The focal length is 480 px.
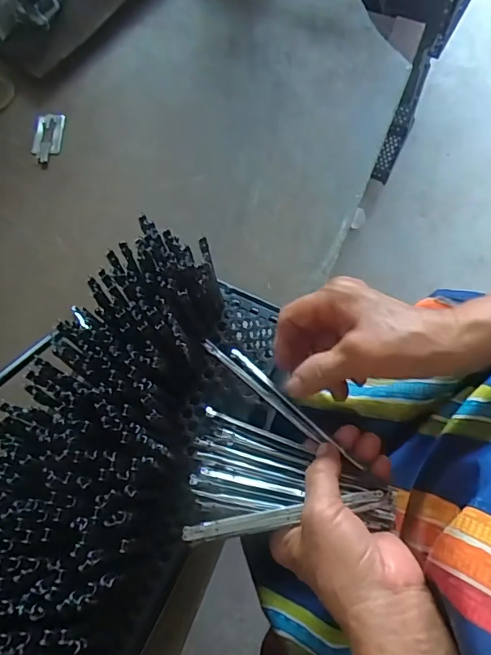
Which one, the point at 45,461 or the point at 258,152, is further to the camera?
the point at 258,152

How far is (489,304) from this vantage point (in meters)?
0.310

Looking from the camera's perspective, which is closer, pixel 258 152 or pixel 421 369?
pixel 421 369

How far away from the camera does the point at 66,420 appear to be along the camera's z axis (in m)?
0.289

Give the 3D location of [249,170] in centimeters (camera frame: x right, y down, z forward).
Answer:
(0.5, -17.2, 52.4)

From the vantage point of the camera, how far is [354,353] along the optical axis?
0.302 m

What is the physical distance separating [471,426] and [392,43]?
0.482m

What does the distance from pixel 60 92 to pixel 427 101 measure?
0.985m

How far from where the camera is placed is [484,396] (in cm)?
36.4

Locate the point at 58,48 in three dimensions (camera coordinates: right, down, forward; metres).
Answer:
(-0.225, -0.336, 0.578)

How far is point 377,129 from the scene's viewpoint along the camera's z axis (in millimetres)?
543

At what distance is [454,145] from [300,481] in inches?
44.46

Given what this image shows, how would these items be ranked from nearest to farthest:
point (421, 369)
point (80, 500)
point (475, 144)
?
point (80, 500) → point (421, 369) → point (475, 144)

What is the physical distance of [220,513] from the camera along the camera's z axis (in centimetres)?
32.1

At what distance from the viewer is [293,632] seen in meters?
0.442

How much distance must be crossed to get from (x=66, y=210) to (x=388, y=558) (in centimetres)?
44.3

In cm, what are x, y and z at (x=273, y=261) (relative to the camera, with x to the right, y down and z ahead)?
(2.9, -6.7, 48.9)

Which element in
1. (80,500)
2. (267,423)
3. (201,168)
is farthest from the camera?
(201,168)

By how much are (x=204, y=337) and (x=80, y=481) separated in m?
0.145

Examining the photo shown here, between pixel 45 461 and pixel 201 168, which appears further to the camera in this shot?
pixel 201 168

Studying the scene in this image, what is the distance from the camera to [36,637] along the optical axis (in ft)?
0.827

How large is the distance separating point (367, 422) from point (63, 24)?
591 millimetres

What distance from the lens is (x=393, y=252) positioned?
1099mm
